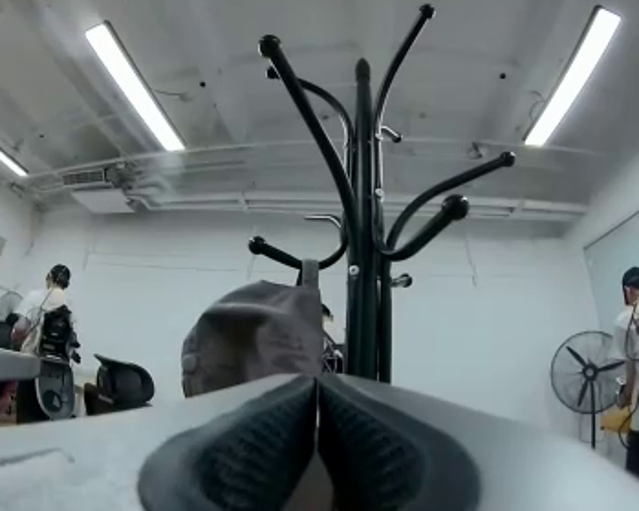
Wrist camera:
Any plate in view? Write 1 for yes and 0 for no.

0

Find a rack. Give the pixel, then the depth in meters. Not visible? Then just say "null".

(x=365, y=228), 0.3 metres

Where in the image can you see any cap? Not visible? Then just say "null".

(x=253, y=336)

